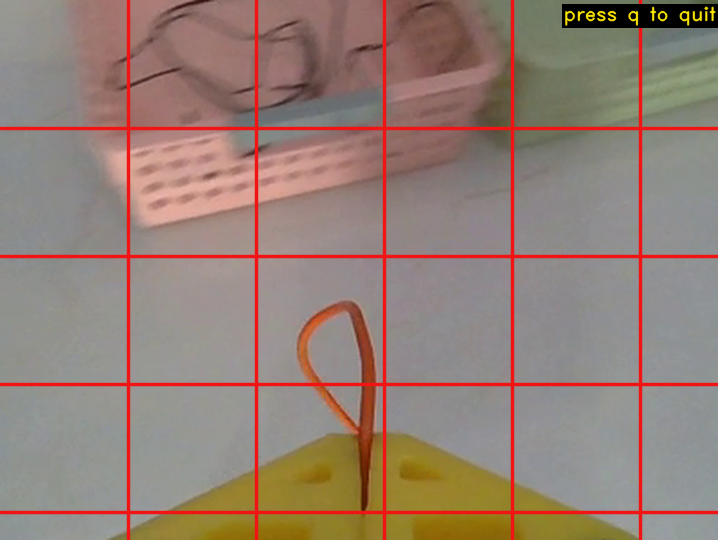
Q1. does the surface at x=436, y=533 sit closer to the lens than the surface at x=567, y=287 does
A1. Yes.

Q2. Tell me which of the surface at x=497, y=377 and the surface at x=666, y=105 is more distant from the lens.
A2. surface at x=666, y=105

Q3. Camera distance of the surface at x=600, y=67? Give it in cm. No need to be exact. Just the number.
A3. 37

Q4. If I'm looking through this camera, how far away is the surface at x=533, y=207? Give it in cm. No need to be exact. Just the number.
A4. 41

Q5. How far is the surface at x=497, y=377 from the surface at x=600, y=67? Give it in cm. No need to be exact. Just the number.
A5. 17

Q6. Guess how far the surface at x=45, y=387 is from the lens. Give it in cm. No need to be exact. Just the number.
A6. 35

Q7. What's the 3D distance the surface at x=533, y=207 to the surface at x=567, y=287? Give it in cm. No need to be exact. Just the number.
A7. 5

